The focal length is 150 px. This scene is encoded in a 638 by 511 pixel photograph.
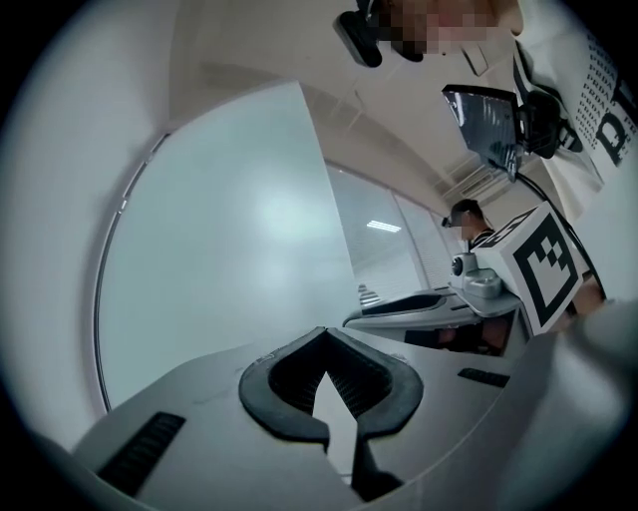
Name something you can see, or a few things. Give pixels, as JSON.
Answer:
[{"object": "glass door", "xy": [229, 230]}]

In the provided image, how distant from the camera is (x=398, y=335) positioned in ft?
0.325
